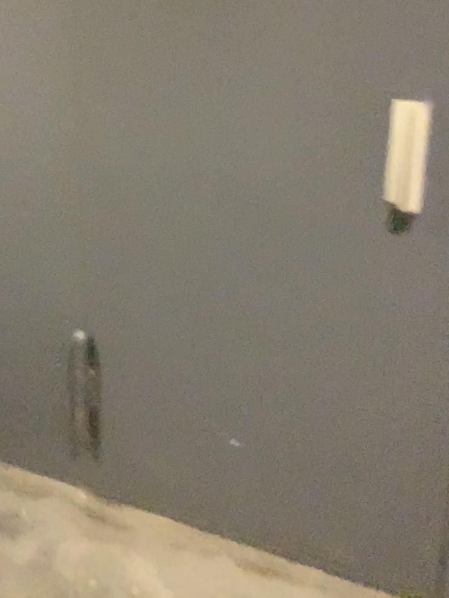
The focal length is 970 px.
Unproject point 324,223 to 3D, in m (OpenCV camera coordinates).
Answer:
(0.20, -0.15, 1.97)

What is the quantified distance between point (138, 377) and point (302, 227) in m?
0.60

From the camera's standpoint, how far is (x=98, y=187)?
7.13 feet

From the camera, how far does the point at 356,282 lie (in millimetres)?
1986

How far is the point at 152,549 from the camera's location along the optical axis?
7.70 ft

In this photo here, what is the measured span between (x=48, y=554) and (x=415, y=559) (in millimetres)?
830

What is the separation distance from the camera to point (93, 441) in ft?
8.09

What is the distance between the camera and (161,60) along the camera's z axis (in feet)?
6.50

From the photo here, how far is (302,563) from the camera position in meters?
2.30

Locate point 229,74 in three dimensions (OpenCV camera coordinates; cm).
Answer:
(1, -45, 193)

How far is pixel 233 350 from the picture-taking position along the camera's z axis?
7.14 feet

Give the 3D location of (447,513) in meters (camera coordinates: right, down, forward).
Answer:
(0.46, 0.44, 2.11)

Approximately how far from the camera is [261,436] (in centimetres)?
223

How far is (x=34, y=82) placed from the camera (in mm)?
2139
